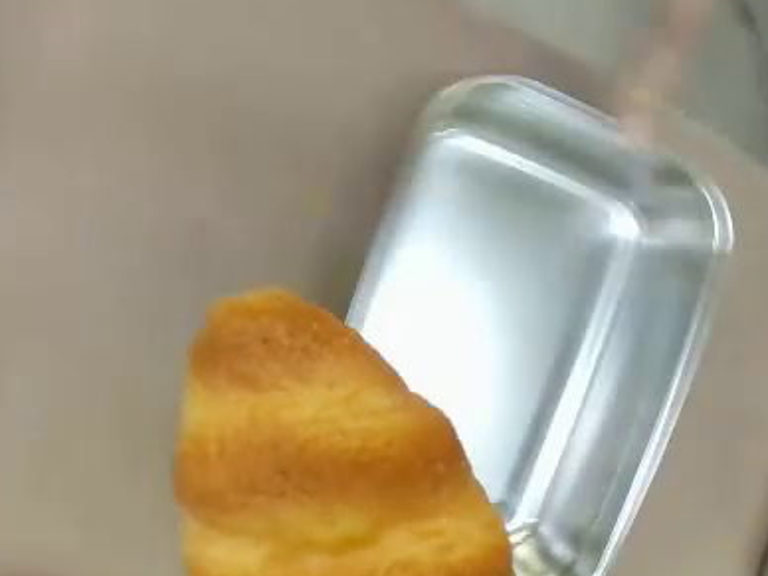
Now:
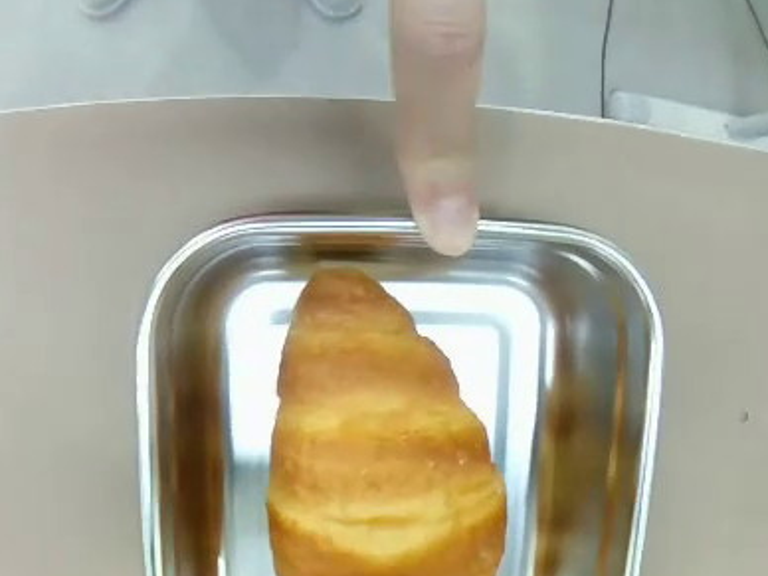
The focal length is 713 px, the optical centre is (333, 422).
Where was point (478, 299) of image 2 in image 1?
[594, 208]
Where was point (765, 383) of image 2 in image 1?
[752, 345]
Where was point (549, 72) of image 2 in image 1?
hidden
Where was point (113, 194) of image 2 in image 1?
[377, 43]
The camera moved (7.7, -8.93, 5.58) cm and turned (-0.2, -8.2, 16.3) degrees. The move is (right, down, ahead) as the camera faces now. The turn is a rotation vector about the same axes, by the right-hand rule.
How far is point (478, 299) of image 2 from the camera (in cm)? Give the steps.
Same point in image 1: (594, 208)
Lens distortion: too large to triangulate
Estimated depth ≈ 21.0 cm
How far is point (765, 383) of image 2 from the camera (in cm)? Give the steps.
Same point in image 1: (752, 345)
Lens distortion: too large to triangulate
Estimated depth ≈ 22.7 cm
